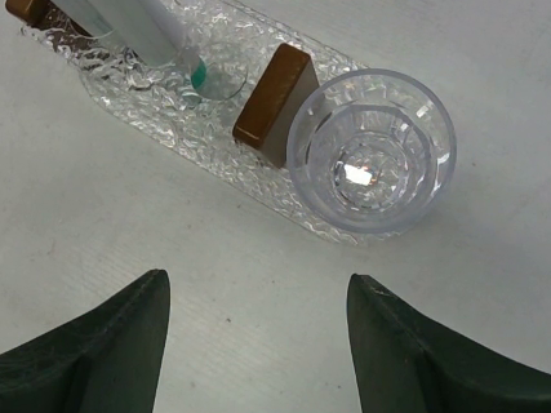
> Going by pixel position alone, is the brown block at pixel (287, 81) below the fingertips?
No.
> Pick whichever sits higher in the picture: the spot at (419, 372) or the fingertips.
The fingertips.
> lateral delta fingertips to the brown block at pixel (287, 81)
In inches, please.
Right by 0.6 inches.
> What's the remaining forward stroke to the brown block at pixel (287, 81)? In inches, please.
6.0 inches.
